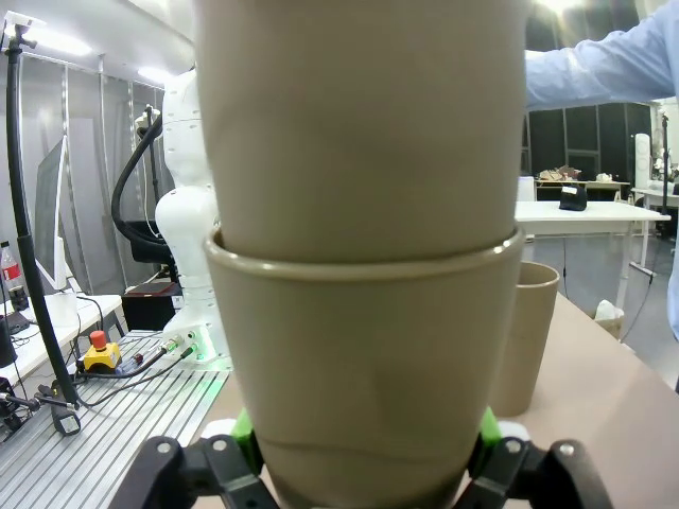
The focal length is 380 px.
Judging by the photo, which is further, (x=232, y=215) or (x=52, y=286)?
(x=52, y=286)

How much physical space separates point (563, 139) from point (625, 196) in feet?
4.629

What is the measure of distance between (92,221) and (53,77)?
1.585m

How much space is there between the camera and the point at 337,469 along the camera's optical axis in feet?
0.279

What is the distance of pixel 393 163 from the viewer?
57 millimetres

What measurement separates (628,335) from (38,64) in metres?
5.384

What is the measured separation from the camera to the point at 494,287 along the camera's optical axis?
0.228 feet

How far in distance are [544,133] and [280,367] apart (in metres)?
6.503

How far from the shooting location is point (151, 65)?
3.785 meters

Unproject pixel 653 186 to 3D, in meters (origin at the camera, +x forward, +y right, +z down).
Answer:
(3.953, 4.423, -1.144)

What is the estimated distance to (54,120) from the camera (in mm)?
2685

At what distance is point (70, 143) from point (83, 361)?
10.984 feet

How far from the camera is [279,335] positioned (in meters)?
0.071

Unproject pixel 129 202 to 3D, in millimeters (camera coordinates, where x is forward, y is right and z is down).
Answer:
(3910, -2423, -756)

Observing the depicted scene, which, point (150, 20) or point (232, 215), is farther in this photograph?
point (150, 20)

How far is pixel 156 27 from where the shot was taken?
2.899 m

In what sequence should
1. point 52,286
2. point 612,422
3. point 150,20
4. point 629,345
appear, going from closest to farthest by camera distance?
1. point 612,422
2. point 52,286
3. point 629,345
4. point 150,20

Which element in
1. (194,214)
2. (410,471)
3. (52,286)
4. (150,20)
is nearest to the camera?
(410,471)

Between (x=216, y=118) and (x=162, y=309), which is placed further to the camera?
(x=162, y=309)

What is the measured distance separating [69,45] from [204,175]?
3.470 meters

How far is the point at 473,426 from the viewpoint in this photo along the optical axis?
0.290 feet

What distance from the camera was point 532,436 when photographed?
341 mm

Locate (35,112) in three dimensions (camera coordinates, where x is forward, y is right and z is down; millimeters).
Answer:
(2417, -2725, -1386)
